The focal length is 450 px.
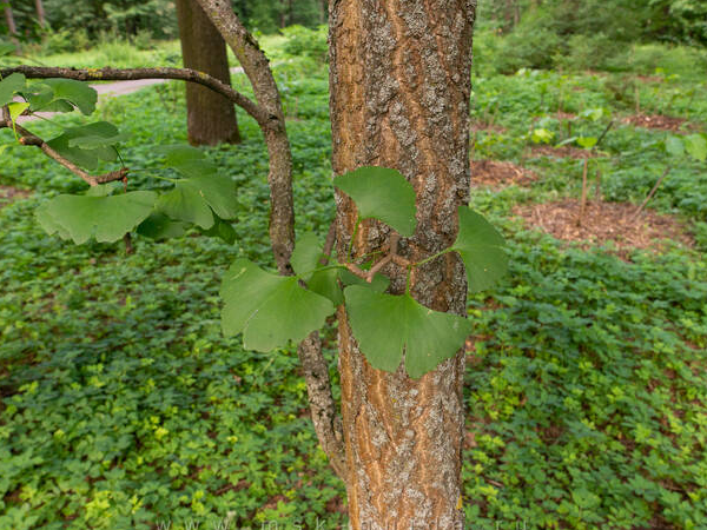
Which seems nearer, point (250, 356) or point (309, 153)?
point (250, 356)

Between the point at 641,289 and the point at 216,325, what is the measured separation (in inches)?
128

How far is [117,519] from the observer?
191 cm

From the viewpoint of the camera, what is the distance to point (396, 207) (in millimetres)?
629

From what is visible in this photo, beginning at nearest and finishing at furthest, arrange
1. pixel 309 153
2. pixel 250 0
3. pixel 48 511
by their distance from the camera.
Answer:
pixel 48 511 < pixel 309 153 < pixel 250 0

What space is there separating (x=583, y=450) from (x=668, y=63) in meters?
14.5

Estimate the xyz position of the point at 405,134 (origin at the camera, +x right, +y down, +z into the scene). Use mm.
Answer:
(90, -226, 782)

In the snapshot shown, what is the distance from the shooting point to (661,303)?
11.1 feet

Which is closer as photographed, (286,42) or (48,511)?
(48,511)

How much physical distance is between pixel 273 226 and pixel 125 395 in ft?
6.46

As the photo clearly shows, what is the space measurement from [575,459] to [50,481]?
8.28ft

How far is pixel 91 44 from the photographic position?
18.6m

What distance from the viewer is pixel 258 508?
6.67 ft

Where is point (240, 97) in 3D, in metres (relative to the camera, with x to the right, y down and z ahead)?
(-0.23, -0.34, 0.91)

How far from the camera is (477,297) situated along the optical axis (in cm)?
361

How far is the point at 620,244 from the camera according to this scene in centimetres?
435

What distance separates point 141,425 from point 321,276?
2.18m

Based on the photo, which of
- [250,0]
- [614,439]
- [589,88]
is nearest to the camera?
[614,439]

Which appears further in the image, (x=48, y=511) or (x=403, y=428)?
(x=48, y=511)

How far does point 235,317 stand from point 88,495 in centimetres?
204

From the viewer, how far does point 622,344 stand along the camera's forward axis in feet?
9.74

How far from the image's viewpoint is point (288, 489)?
2.11 meters

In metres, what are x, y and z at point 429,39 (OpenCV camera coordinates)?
(0.13, -0.37, 0.75)
